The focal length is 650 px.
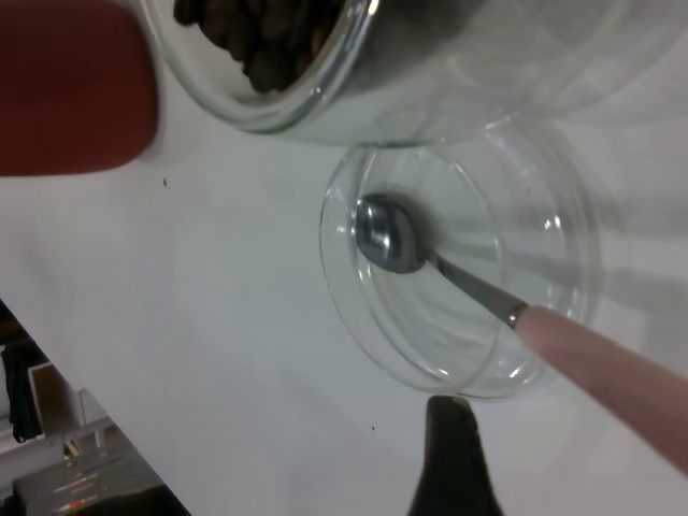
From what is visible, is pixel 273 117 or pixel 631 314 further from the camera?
pixel 631 314

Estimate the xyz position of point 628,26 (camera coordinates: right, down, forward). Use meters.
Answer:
(0.062, -0.051, 0.142)

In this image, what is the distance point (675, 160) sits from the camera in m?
0.14

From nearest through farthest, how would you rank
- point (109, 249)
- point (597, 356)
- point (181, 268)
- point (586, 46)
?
point (597, 356) < point (586, 46) < point (181, 268) < point (109, 249)

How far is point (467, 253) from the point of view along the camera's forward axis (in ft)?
0.63

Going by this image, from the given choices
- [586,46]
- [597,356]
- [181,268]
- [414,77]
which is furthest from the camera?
[181,268]

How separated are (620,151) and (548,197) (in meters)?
0.02

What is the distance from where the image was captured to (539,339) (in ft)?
0.44

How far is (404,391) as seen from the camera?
234 millimetres

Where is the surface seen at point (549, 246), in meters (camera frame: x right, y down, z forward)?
(0.055, -0.004, 0.171)

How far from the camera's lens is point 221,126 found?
290mm

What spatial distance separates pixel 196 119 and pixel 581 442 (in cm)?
21.8

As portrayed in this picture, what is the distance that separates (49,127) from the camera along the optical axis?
12.02 inches

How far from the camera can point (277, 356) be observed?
302 millimetres

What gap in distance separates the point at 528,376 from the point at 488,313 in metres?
0.02

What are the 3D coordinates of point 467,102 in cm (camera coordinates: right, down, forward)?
(3.5, -4.4, 17.9)

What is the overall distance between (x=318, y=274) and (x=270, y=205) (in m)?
0.04

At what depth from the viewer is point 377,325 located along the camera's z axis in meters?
0.24

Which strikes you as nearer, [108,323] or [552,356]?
[552,356]

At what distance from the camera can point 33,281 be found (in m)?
0.68

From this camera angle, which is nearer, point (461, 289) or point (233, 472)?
point (461, 289)

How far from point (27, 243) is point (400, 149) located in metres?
0.56

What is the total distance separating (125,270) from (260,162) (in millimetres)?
208
